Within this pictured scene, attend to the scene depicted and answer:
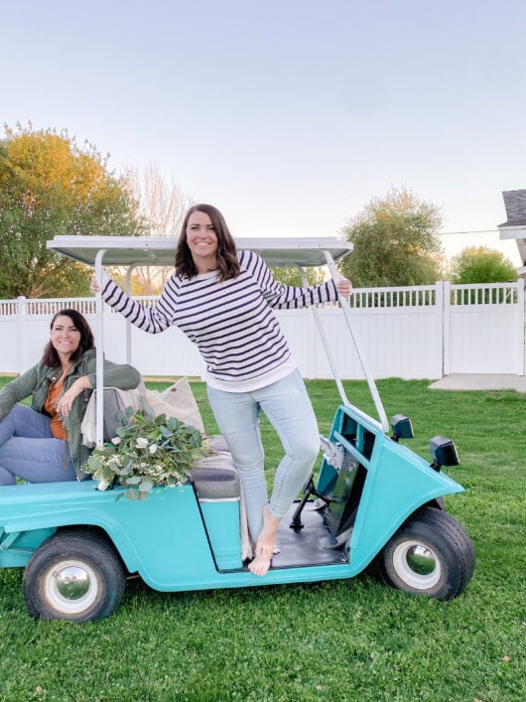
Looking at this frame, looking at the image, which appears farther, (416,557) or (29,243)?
(29,243)

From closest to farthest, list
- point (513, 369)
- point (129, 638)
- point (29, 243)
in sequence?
point (129, 638) → point (513, 369) → point (29, 243)

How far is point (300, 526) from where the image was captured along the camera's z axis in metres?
3.26

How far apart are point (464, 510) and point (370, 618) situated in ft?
5.41

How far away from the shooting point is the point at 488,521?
388 cm

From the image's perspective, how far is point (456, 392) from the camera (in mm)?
9433

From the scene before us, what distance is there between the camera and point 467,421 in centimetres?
728

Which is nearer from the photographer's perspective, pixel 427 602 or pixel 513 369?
pixel 427 602

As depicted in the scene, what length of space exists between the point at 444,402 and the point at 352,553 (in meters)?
6.12

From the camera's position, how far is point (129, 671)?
2.27 meters

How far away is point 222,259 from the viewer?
2.61m

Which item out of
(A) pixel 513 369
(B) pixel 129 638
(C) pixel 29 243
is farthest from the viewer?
(C) pixel 29 243

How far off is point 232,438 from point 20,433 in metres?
1.13

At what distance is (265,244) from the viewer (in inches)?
111

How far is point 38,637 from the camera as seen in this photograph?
98.5 inches

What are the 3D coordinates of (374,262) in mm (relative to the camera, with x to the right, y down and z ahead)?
(4206, -3328, 25598)

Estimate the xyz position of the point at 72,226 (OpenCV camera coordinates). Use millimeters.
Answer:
(-6595, -4300, 23318)

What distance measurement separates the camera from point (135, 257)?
10.4ft

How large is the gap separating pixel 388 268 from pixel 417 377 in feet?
48.5

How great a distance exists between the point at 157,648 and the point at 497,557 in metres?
1.76

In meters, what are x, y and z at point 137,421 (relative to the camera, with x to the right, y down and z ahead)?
(-0.51, 0.29, 2.73)

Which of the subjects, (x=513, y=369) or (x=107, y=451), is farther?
(x=513, y=369)

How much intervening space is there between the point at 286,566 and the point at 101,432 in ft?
3.08
